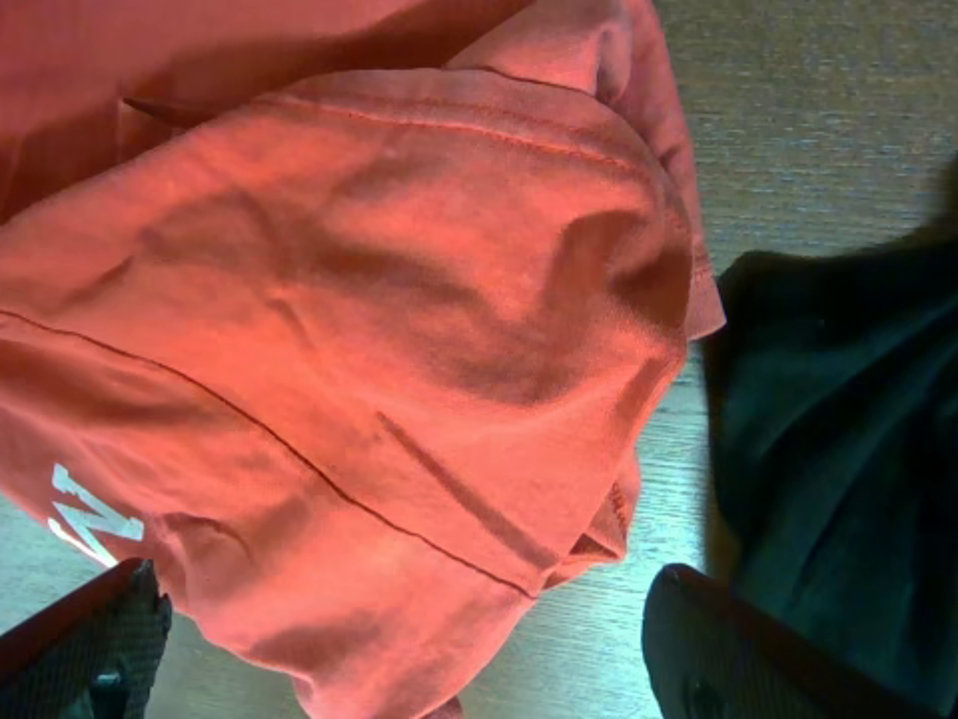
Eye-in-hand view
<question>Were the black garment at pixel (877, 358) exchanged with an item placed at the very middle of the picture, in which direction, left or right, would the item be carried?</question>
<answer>Right.</answer>
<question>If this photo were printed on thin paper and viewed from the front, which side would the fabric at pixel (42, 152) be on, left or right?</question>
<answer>Left.</answer>
